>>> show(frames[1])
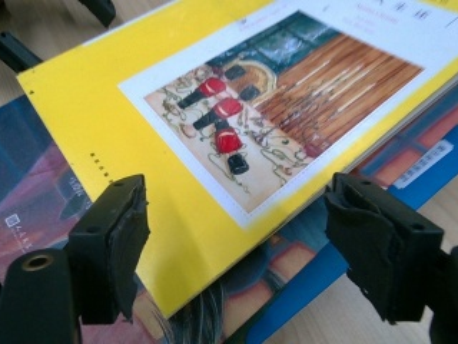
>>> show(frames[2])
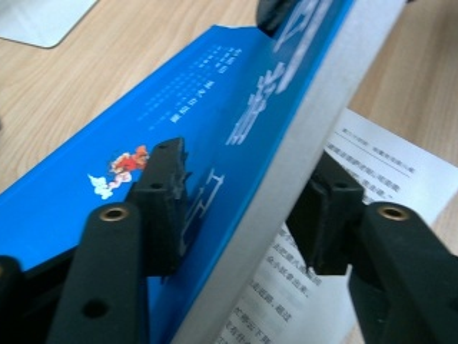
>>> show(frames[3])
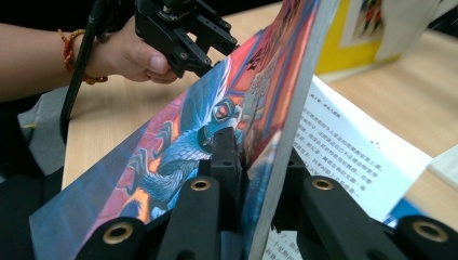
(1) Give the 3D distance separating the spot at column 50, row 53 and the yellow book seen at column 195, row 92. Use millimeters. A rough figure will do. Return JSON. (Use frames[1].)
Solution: {"value_mm": 173}
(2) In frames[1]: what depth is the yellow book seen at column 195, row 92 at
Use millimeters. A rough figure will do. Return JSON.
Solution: {"value_mm": 152}
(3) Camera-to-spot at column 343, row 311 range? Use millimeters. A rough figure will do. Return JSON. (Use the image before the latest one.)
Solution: {"value_mm": 146}
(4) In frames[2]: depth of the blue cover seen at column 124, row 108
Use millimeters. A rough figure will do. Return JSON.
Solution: {"value_mm": 209}
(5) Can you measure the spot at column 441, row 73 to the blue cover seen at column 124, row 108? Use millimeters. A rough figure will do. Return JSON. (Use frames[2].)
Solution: {"value_mm": 207}
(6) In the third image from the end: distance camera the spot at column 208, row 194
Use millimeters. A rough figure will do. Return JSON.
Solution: {"value_mm": 125}
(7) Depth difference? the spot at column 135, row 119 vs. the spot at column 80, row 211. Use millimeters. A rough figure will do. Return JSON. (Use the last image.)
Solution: {"value_mm": 124}
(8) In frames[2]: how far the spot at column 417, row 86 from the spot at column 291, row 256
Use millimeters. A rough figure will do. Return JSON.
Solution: {"value_mm": 136}
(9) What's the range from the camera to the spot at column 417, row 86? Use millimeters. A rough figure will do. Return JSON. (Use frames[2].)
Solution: {"value_mm": 201}
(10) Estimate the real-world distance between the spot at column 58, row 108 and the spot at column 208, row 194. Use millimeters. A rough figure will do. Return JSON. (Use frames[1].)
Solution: {"value_mm": 86}
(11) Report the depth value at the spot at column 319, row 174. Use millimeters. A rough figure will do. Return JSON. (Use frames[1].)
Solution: {"value_mm": 128}
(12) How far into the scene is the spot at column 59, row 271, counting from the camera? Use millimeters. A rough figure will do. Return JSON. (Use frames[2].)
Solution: {"value_mm": 66}
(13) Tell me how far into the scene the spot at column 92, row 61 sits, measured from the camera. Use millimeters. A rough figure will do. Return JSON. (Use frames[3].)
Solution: {"value_mm": 293}
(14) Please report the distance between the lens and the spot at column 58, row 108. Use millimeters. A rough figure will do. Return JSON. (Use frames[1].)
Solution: {"value_mm": 145}
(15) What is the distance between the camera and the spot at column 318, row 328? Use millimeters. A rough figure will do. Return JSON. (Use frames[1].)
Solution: {"value_mm": 166}
